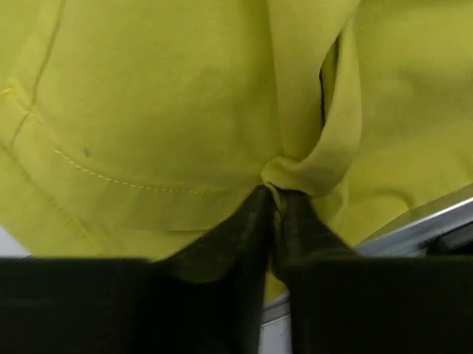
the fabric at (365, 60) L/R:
Right.
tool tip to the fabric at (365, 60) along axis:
27 mm.
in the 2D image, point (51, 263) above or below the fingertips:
Below.
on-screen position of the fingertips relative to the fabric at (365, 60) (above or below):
Below.
